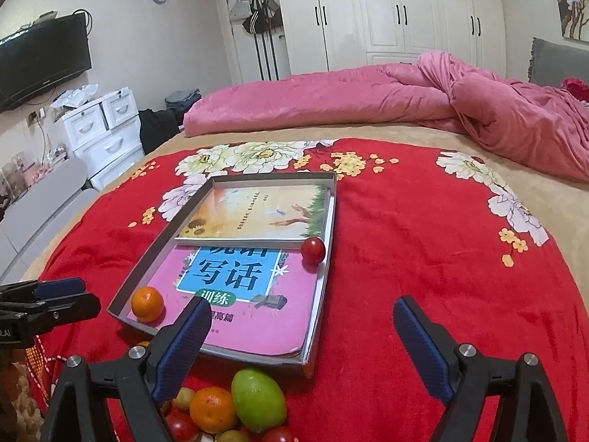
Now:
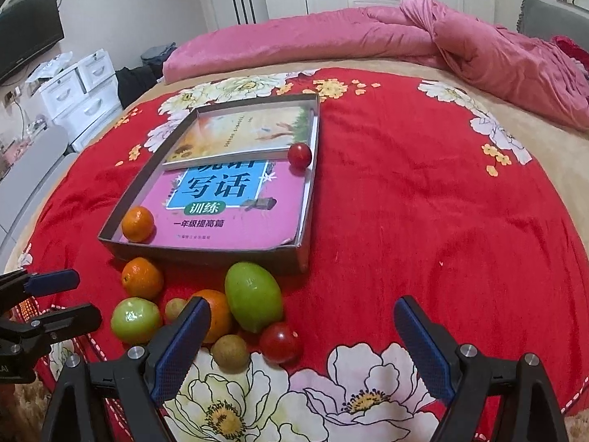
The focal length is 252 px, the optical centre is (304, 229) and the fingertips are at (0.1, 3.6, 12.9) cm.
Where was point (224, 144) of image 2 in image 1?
[237, 226]
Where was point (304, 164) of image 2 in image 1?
[318, 260]
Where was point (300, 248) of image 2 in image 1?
[307, 364]
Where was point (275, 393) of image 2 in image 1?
out of view
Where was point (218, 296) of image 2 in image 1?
[224, 395]
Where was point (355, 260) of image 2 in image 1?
[361, 372]
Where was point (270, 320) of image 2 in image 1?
[272, 425]
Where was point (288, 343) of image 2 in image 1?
out of view
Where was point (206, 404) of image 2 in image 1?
out of view
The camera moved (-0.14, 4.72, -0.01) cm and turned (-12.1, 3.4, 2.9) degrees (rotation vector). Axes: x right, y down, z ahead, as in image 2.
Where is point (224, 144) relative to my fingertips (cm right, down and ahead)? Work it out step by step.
In image 1: (237, 226)
Lens distortion: too large to triangulate
Estimated depth ≈ 31.9 cm
Right of the camera ≈ -10.9 cm
Down from the camera ≈ -11.5 cm
From the fingertips = (right, down, depth) - fingertips = (-10.9, -11.5, 31.9) - (0.1, 3.6, 12.9) = (-11.0, -15.1, 19.0) cm
Between the fingers? no
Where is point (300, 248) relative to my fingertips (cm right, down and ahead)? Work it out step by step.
In image 1: (307, 364)
Lens distortion: too large to triangulate
Estimated depth ≈ 17.8 cm
Right of the camera = (x - centre x) · depth / focal length = (300 - 304) · 17.8 / 252 = -0.3 cm
Down from the camera = (y - centre y) · depth / focal length = (248 - 229) · 17.8 / 252 = 1.3 cm
From the fingertips = (right, down, depth) - fingertips = (-0.3, 1.3, 17.8) - (0.1, 3.6, 12.9) = (-0.4, -2.3, 4.9) cm
Between the fingers? no
